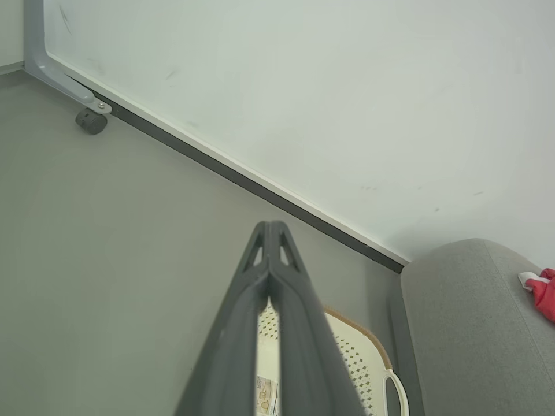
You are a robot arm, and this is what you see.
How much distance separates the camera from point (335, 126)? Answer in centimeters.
The camera is 67.0 cm from point (335, 126).
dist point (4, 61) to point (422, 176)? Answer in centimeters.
Estimated: 96.6 cm.
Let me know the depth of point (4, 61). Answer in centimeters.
Somewhere near 52.7 cm.
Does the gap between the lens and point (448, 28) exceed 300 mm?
Yep
